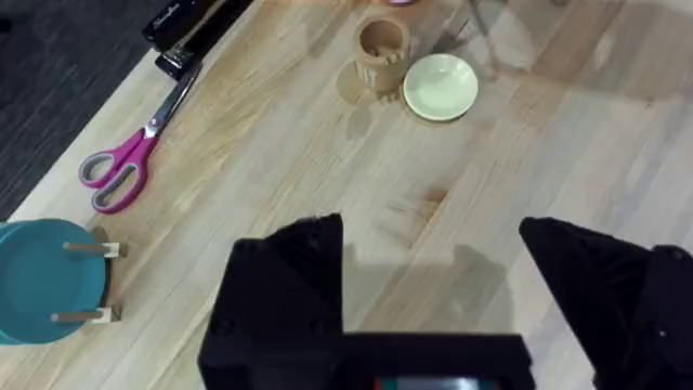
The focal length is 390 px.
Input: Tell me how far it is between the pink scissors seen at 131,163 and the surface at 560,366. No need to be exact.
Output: around 49 cm
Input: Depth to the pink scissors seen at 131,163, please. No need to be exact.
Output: around 45 cm
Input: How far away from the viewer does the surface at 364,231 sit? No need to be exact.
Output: around 41 cm
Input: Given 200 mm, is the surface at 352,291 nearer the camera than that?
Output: no
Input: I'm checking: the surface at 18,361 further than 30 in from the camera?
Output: no
